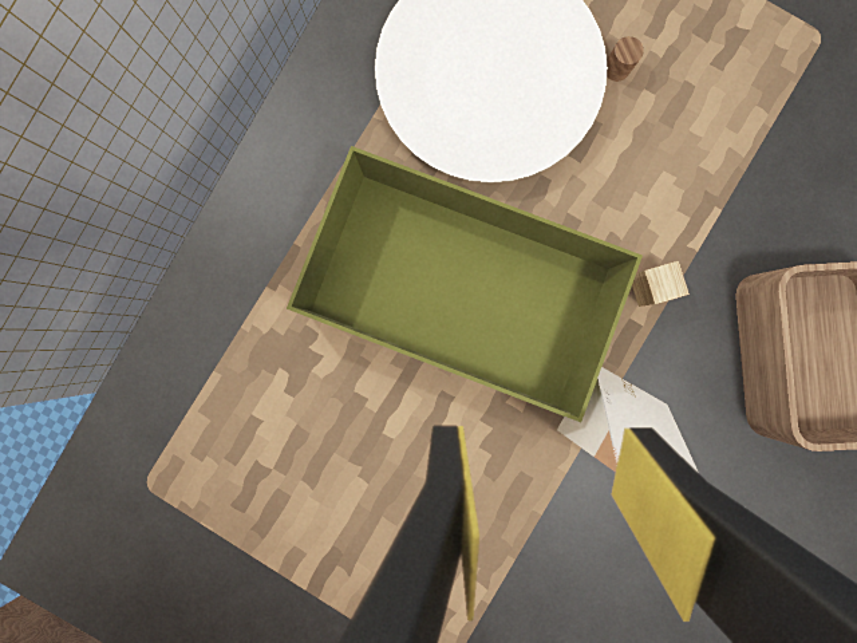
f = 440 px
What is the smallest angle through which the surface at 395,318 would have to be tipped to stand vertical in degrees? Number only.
90
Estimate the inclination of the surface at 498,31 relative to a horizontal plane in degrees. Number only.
0
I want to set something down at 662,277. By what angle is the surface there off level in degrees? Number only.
0
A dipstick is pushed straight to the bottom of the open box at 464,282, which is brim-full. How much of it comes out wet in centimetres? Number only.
6
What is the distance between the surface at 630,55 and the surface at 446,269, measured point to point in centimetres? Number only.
25
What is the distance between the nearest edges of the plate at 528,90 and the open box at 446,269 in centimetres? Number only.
2
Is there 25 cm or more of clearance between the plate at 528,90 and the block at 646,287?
Nope.
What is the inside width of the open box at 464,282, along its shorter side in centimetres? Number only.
13
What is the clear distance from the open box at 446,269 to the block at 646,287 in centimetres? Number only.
2
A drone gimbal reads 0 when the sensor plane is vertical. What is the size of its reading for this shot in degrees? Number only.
88
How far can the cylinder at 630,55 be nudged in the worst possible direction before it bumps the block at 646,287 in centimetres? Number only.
18
